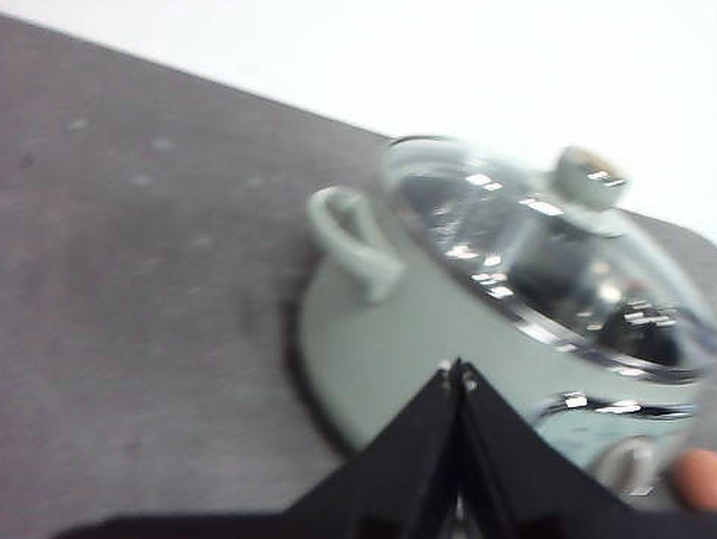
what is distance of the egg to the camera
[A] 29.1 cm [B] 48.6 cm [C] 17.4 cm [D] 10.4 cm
[B] 48.6 cm
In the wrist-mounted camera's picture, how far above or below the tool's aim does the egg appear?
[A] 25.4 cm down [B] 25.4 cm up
[A] 25.4 cm down
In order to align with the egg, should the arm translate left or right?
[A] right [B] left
[A] right
